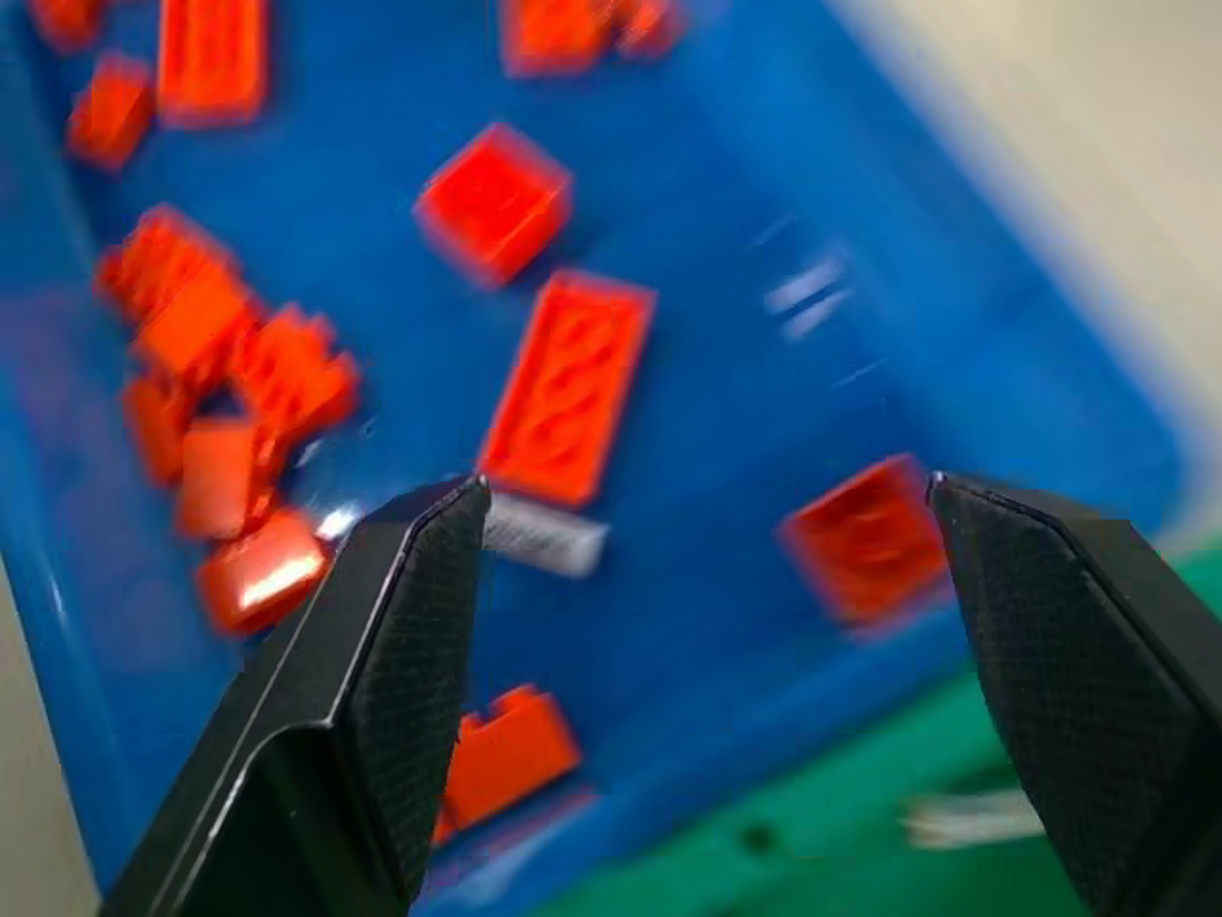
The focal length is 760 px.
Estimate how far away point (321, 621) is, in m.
0.07
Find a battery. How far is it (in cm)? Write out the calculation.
Pixel: (545, 537)
Edges: (533, 567), (552, 507)
Size in the image = sqrt((552 - 533)^2 + (567 - 507)^2) = 63 px
True size ≈ 1.6 cm
Distance = focal length * true size / size in the image = 760 * 1.6 / 63 = 19.3 cm
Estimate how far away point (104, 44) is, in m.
0.26
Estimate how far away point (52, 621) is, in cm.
14.6
